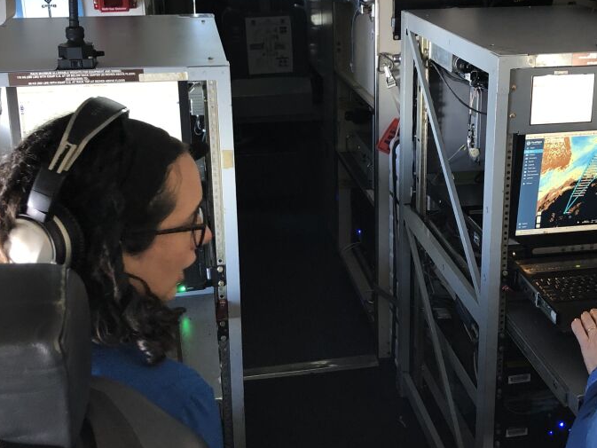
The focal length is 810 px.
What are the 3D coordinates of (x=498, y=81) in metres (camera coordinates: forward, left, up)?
(2.22, -0.56, 0.40)

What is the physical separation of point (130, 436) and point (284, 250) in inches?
171

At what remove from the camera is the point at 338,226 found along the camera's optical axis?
5116mm

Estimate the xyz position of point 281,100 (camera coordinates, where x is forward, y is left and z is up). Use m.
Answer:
(5.67, 0.11, 0.86)

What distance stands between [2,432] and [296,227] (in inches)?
190

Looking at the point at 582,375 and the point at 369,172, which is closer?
the point at 582,375

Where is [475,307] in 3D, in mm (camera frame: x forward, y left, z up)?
(2631, -579, -274)

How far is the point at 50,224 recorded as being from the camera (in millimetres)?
1584

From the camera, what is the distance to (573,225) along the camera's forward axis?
255 cm

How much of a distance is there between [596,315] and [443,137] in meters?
1.26

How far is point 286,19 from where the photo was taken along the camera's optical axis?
5.61 metres

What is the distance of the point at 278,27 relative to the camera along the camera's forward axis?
18.4 ft

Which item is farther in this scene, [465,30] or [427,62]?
[427,62]

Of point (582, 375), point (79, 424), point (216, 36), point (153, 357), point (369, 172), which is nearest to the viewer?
point (79, 424)

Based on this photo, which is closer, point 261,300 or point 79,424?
point 79,424

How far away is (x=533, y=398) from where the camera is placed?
285 centimetres

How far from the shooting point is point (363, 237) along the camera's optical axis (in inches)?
186

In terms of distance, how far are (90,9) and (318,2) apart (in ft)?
5.55

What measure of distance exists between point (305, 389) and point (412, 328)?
601 mm

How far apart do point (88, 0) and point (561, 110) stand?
318 cm

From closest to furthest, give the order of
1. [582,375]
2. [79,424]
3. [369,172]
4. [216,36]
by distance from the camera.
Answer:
[79,424]
[582,375]
[216,36]
[369,172]

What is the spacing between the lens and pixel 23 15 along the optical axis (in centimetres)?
479

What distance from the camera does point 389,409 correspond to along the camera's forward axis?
3.67 m
